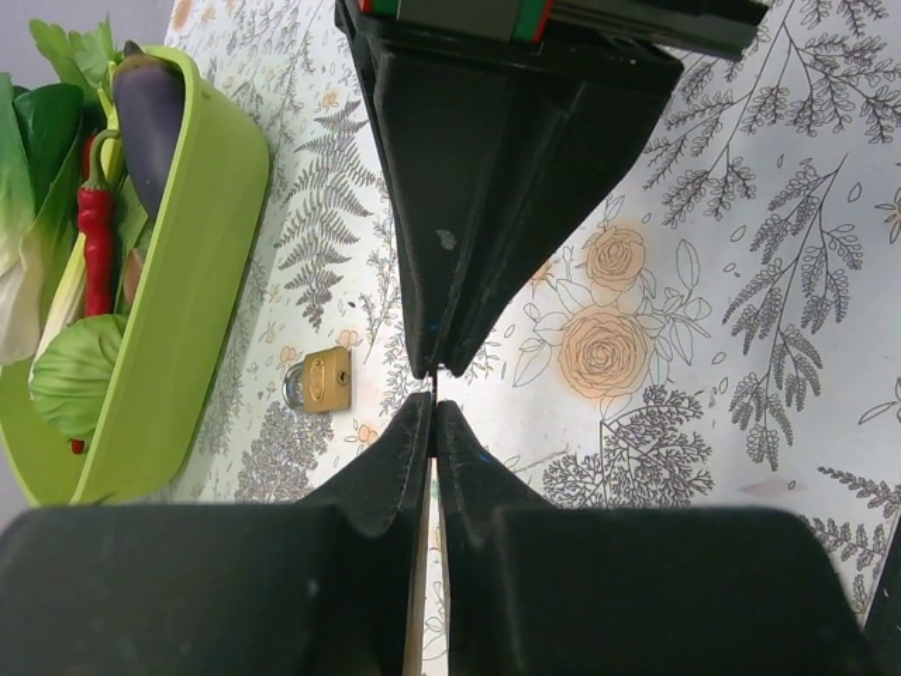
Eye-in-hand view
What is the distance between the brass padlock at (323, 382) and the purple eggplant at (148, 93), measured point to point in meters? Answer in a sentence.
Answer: It comes to 0.240 meters.
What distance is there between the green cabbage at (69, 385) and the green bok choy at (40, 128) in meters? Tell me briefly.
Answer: About 0.212 meters apart.
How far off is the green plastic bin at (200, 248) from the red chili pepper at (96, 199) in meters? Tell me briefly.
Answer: Looks like 0.117 meters.
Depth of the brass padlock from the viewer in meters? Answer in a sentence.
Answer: The camera is 0.327 meters from the brass padlock.
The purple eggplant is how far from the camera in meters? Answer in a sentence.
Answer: The purple eggplant sits about 0.376 meters away.
